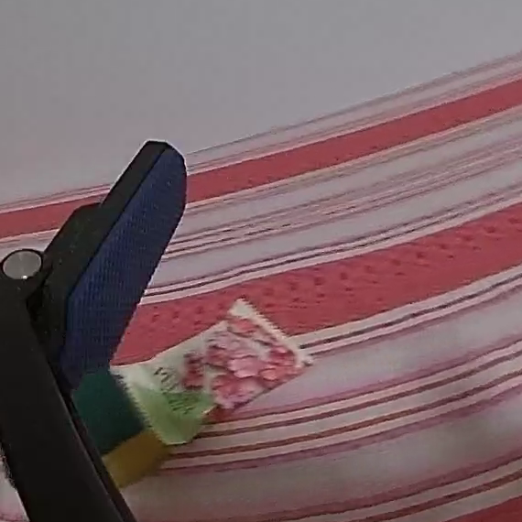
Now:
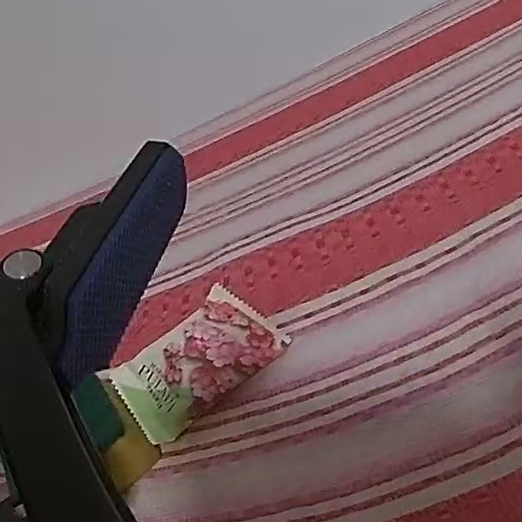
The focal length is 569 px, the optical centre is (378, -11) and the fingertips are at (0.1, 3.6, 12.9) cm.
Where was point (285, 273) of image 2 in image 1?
[307, 298]
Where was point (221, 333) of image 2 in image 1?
[244, 347]
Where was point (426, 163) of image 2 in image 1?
[451, 215]
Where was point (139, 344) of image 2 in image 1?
[150, 347]
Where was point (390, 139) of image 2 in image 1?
[413, 189]
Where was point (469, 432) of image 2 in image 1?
[495, 455]
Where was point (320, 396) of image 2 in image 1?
[341, 414]
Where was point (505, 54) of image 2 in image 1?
out of view
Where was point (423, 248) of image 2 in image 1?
[450, 290]
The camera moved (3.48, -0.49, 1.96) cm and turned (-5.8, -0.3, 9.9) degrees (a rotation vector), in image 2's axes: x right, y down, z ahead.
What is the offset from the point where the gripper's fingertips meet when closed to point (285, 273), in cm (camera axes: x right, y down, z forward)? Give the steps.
In image 1: (307, 298)
Lens distortion: too large to triangulate
Depth by eye ≈ 24.7 cm
Right of the camera ≈ -4.5 cm
Down from the camera ≈ 13.6 cm
Offset = (right, down, depth) - fingertips = (-4.5, 13.6, 24.7) - (0.1, 3.6, 12.9) = (-4.6, 10.0, 11.8) cm
Would the fingertips close on that exact spot? no
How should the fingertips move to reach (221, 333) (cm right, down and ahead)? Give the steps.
In image 1: (244, 347)
Lens distortion: too large to triangulate
Depth by eye ≈ 20.0 cm
Right of the camera ≈ -6.6 cm
Down from the camera ≈ 14.4 cm
Offset = (right, down, depth) - fingertips = (-6.6, 14.4, 20.0) - (0.1, 3.6, 12.9) = (-6.7, 10.8, 7.1) cm
Would the fingertips close on that exact spot? no
